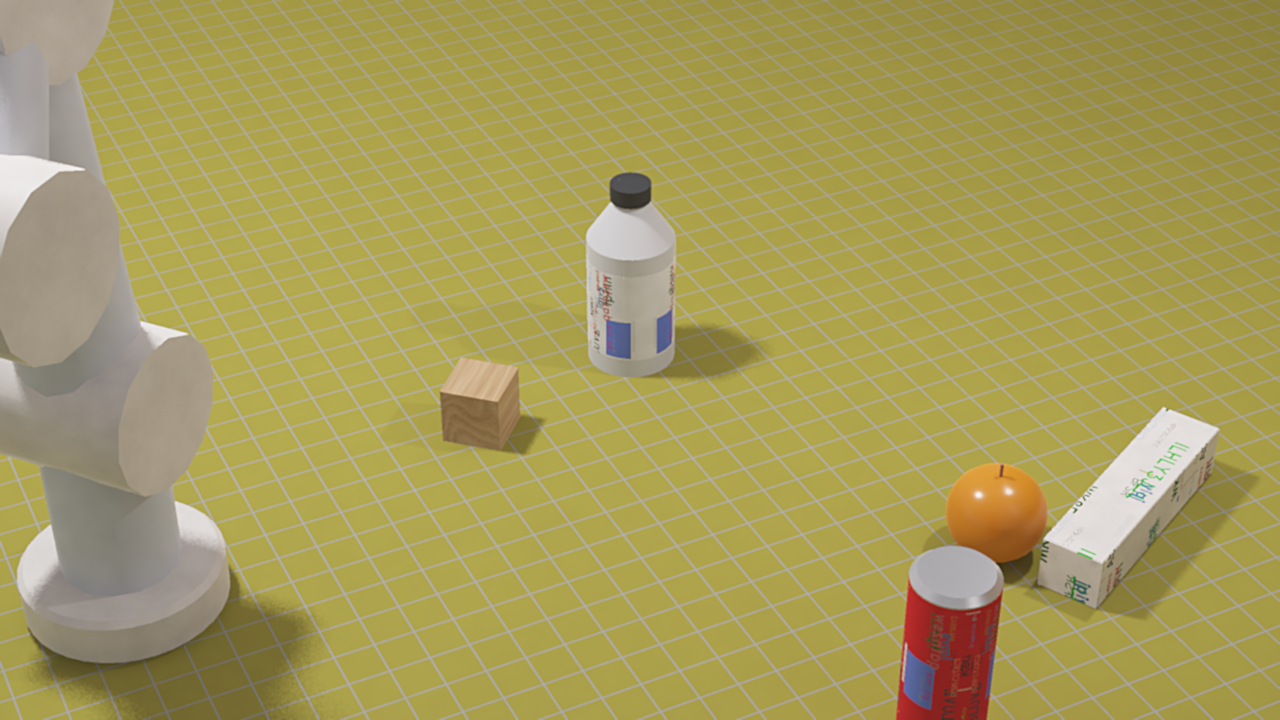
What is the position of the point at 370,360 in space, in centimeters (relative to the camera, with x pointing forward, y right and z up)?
(162.5, -20.2, 0.0)

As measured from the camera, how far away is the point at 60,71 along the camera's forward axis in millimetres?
1120

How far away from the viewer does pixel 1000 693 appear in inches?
52.43

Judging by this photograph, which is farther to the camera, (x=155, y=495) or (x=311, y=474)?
(x=311, y=474)

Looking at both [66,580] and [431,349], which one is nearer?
[66,580]

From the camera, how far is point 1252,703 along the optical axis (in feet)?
4.344

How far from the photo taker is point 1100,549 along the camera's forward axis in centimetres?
138.3

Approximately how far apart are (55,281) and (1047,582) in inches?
26.62

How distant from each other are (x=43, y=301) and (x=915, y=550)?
2.071 ft

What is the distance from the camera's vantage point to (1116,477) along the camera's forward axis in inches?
56.83

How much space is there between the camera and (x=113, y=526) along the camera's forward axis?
52.14 inches

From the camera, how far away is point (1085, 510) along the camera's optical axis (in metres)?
1.415

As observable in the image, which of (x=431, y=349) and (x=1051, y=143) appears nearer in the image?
(x=431, y=349)

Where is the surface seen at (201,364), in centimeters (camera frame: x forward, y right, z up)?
(131.8, -26.6, -0.3)

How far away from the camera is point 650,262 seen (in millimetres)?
1552

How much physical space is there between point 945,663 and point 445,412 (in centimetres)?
45.3

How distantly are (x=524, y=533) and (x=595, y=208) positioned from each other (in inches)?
16.72
